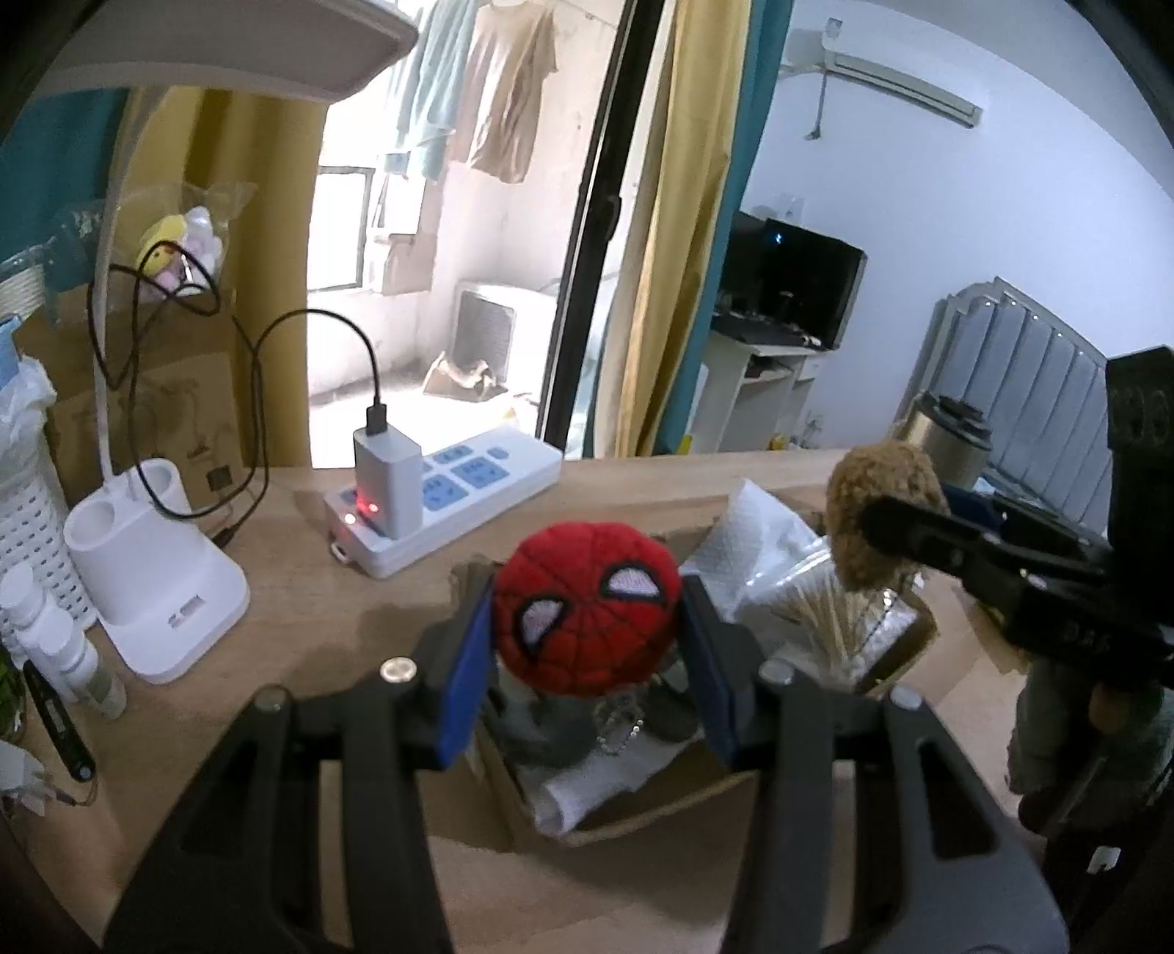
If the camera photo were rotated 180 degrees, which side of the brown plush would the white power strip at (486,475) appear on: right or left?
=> Right.
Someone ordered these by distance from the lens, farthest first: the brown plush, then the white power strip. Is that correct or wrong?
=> Wrong.
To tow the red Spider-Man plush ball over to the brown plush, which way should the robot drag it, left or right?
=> Right.
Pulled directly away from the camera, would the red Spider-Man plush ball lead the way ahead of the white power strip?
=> No.
